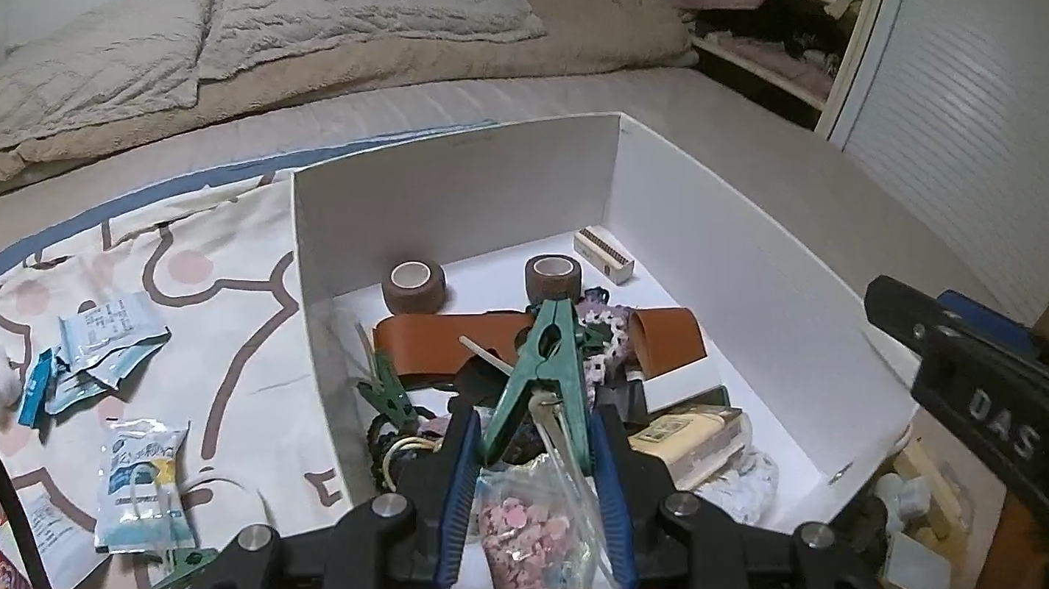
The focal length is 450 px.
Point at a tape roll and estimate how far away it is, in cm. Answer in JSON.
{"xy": [414, 287], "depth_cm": 31.5}
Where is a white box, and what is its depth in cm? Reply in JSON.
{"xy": [475, 201], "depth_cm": 34.1}
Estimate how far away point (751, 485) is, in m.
0.209
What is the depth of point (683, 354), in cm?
28.5
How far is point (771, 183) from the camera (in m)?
0.640
